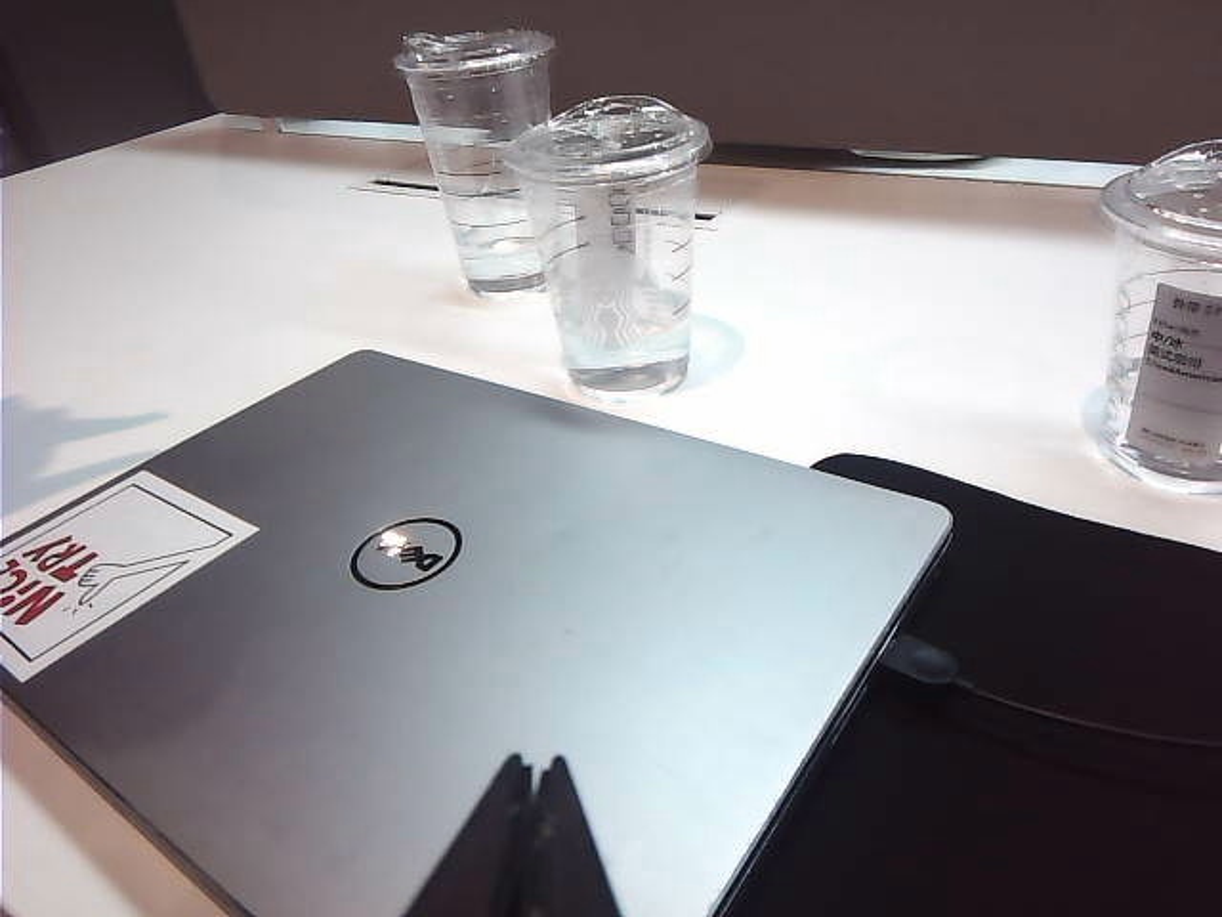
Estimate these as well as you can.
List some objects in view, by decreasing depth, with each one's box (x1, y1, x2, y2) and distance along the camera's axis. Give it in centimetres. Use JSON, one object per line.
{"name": "clear plastic cup", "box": [395, 31, 554, 294], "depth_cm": 49.2}
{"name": "clear plastic cup", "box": [506, 96, 710, 399], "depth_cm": 36.5}
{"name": "clear plastic cup", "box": [1100, 139, 1222, 493], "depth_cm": 32.8}
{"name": "silver laptop", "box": [0, 352, 949, 917], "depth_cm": 27.9}
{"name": "black usb cable", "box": [880, 634, 1222, 753], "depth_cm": 25.9}
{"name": "black mouse pad", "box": [727, 455, 1222, 917], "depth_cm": 23.2}

